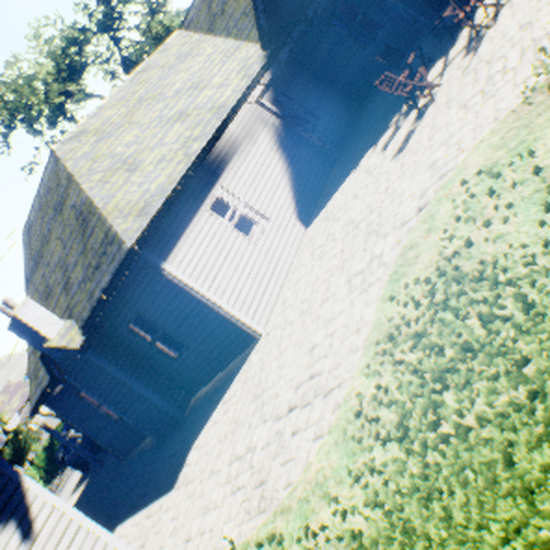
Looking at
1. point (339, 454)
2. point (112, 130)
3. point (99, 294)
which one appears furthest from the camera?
point (112, 130)

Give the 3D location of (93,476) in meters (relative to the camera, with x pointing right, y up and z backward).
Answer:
(-7.43, -7.80, -25.61)

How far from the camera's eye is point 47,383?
740 inches

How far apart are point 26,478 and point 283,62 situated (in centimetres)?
1181

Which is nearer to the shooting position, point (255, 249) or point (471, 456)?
point (471, 456)

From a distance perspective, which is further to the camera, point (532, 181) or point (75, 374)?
point (75, 374)

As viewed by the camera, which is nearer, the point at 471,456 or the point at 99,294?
the point at 471,456

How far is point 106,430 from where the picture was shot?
20.2 meters

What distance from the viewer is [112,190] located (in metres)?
15.1

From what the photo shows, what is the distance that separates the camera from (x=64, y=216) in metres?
17.6

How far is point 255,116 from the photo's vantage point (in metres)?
17.1

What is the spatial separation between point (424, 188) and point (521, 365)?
4828 millimetres

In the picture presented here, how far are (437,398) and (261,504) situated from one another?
352 centimetres

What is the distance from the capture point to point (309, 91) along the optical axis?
19048 mm

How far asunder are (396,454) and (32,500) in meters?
6.50

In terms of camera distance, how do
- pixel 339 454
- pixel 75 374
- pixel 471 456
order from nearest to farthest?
pixel 471 456
pixel 339 454
pixel 75 374

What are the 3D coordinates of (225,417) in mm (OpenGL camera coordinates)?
(-1035, -2642, -12498)

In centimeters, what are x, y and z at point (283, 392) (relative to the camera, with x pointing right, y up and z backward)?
(8, -176, -1017)

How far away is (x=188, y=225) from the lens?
46.0 ft

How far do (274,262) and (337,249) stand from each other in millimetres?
2957

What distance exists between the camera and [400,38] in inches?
701

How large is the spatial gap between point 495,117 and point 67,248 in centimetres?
1268

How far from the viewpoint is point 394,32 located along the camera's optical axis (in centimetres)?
1771
